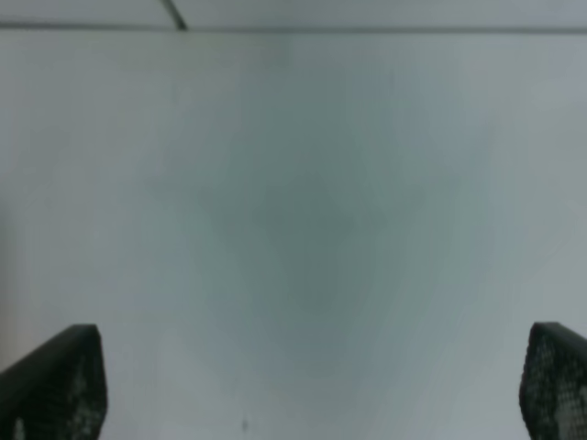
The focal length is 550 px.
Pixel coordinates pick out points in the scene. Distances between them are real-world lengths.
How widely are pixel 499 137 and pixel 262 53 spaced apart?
0.491ft

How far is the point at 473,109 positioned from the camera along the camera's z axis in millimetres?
328

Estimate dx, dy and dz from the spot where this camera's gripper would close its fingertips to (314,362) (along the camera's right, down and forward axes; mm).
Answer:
(9, 52, 207)

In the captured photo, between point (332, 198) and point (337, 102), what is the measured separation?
0.191ft

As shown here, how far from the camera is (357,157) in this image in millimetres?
331

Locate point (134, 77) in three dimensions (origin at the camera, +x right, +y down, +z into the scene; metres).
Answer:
(-0.097, -0.090, 0.342)

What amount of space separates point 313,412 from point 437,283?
0.344ft

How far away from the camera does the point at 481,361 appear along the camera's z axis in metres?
0.32

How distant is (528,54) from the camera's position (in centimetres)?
32.8

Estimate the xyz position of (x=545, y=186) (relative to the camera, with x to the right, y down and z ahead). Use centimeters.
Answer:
(14.7, -2.1, 32.3)

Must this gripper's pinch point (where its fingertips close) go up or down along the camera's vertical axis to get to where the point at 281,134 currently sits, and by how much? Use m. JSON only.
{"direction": "up", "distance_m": 0.085}

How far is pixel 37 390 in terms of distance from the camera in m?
0.09

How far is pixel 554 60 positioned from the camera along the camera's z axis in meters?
0.33

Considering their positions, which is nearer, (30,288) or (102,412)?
(102,412)

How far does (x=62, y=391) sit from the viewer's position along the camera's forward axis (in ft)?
0.33

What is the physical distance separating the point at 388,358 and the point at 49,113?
0.25 meters

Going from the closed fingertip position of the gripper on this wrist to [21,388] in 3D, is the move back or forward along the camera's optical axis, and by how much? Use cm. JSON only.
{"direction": "back", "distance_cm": 3.1}

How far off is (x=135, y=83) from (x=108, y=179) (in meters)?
0.06

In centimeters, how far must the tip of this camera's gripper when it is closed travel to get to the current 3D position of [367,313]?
21.2

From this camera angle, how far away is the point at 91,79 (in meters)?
0.34

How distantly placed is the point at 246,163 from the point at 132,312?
0.11 metres

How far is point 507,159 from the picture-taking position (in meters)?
0.33

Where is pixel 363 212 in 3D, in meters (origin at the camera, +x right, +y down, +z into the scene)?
(0.043, -0.007, 0.329)

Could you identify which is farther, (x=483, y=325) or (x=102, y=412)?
(x=483, y=325)

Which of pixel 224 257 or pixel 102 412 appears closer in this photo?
pixel 102 412
